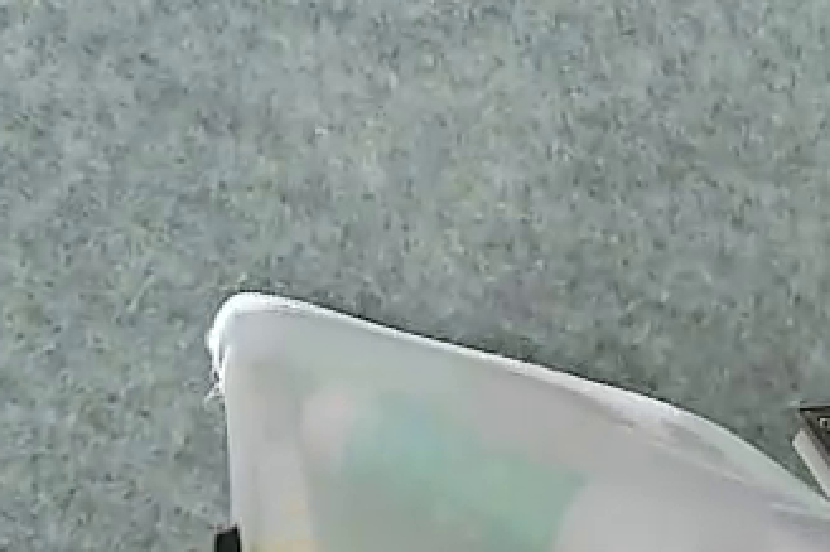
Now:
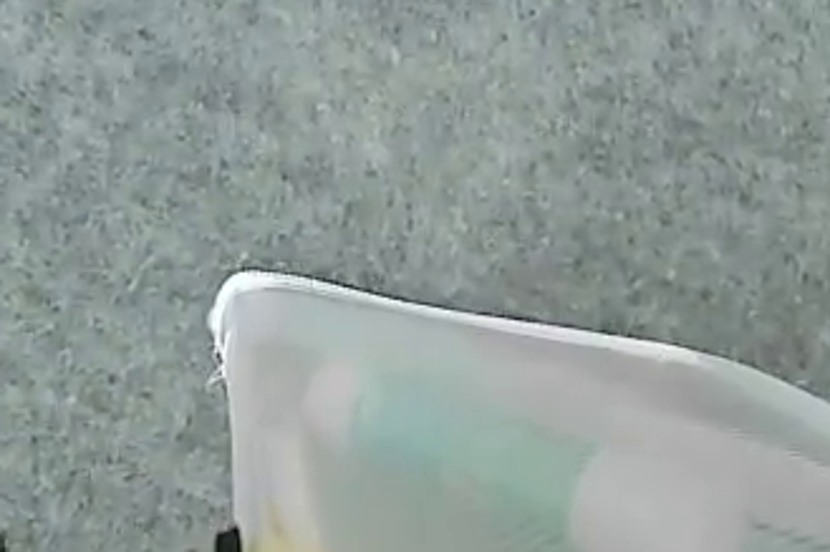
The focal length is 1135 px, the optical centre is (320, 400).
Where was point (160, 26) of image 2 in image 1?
[161, 51]
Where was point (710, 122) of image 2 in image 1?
[703, 146]
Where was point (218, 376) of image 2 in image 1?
[215, 394]
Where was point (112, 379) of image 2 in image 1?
[111, 398]
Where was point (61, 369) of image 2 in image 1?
[62, 388]
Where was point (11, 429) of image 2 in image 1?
[11, 447]
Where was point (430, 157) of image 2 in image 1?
[426, 180]
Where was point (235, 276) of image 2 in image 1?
[234, 297]
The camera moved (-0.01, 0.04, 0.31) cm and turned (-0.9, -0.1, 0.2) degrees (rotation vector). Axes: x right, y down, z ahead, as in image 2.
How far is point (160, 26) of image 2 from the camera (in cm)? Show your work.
Same point in image 1: (161, 51)
Lens distortion: small
Corrected for the turn = (161, 51) rotated by (0.9, 0.1, -0.2) degrees = (161, 32)
Disparity in y = 32 − 26 = 6 px, too small to triangulate
Depth by eye ≈ 26.6 cm
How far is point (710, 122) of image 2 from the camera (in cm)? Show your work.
Same point in image 1: (703, 146)
Lens distortion: small
Corrected for the turn = (703, 146) rotated by (0.9, 0.1, -0.2) degrees = (706, 126)
Disparity in x = 706 − 710 = -4 px, too small to triangulate
Depth by eye ≈ 30.1 cm
